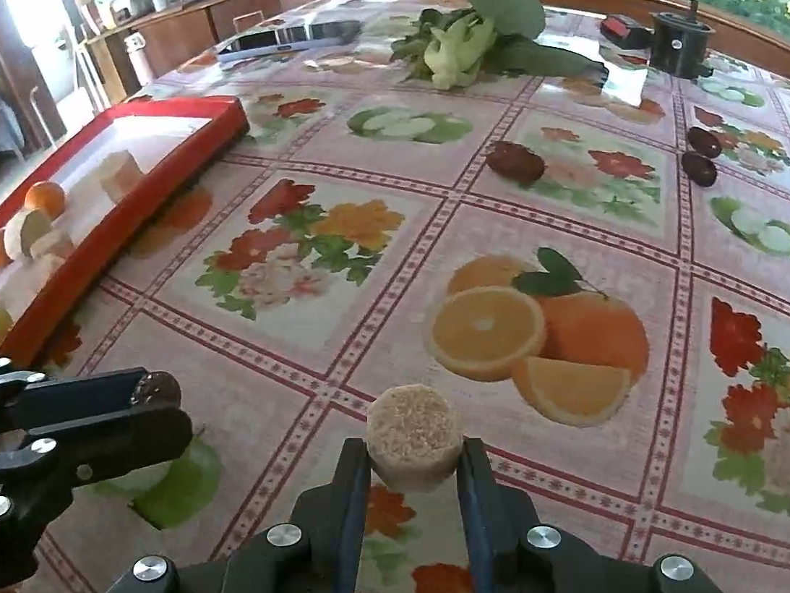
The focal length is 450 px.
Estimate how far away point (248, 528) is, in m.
0.13
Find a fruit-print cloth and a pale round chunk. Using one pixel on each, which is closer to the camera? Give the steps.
Fruit-print cloth: pixel (726, 375), depth ~ 14.8 cm
Pale round chunk: pixel (413, 428), depth ~ 10.7 cm
Compare the depths: 10.7 < 14.8
Closer: pale round chunk
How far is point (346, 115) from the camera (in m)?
0.29
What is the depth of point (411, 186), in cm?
22.7
